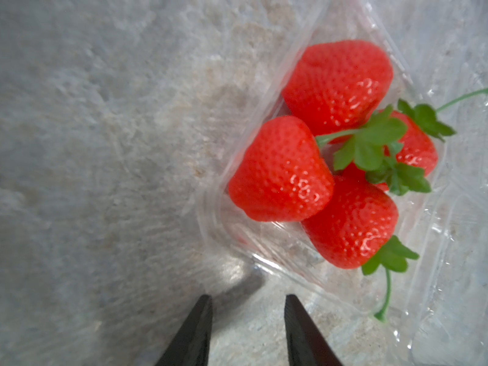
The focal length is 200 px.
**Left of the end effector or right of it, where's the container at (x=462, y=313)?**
Right

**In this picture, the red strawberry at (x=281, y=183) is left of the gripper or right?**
Right

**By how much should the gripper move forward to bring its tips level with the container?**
61 mm

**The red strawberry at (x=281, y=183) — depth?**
72 mm

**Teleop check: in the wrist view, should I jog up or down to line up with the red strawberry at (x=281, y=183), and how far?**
Up 56 mm

